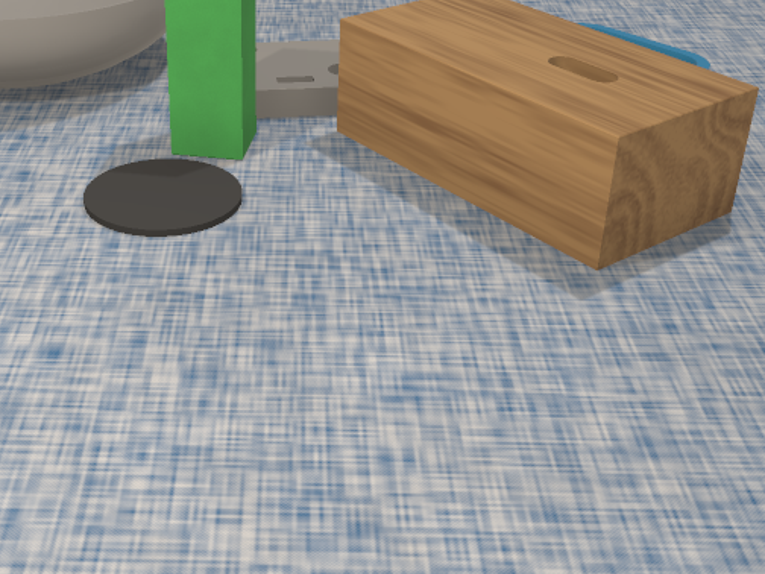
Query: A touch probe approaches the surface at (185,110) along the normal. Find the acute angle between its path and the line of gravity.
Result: 90°
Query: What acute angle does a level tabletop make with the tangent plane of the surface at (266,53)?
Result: 0°
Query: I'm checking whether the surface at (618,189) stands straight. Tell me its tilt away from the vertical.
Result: 1°
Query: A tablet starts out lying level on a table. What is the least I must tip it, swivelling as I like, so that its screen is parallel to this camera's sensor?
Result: 59°
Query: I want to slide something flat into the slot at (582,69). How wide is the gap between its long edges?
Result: 1.7 centimeters
